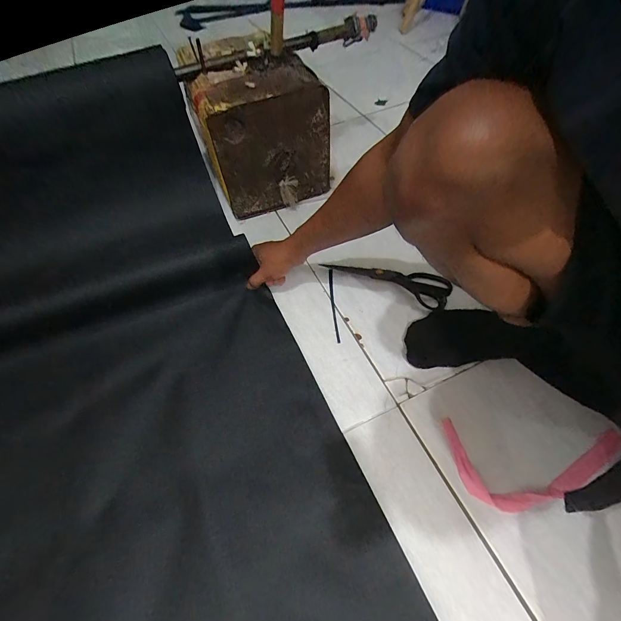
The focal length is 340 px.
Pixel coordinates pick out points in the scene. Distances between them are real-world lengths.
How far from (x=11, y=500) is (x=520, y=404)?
71.4 centimetres

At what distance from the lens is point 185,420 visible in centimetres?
50.7

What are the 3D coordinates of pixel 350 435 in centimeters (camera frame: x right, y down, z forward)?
(5.7, 18.1, 49.2)

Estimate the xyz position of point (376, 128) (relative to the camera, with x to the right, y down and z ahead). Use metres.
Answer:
(0.214, -0.588, 1.094)

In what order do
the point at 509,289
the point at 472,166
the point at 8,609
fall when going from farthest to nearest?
the point at 8,609 > the point at 509,289 > the point at 472,166

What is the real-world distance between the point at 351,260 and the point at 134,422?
0.476 meters

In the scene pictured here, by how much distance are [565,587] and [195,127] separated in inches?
33.18

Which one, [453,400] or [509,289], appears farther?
[453,400]

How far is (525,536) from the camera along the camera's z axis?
41.6 cm

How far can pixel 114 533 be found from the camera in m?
0.425

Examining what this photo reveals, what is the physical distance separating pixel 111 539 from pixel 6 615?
0.385ft

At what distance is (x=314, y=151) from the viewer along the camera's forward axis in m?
0.724

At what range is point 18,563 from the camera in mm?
409

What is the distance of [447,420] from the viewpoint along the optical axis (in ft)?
1.628

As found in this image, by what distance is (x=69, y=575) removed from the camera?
1.326 feet

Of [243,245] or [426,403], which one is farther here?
[243,245]

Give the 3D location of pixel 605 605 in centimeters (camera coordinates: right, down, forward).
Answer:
(32.7, 32.7, 37.6)

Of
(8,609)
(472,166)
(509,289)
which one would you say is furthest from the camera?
(8,609)

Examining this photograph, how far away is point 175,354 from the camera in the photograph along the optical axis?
22.42 inches

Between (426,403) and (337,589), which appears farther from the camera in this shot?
(426,403)

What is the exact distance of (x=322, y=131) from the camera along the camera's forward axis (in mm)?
697

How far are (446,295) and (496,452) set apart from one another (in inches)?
10.55

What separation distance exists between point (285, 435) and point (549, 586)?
354 mm
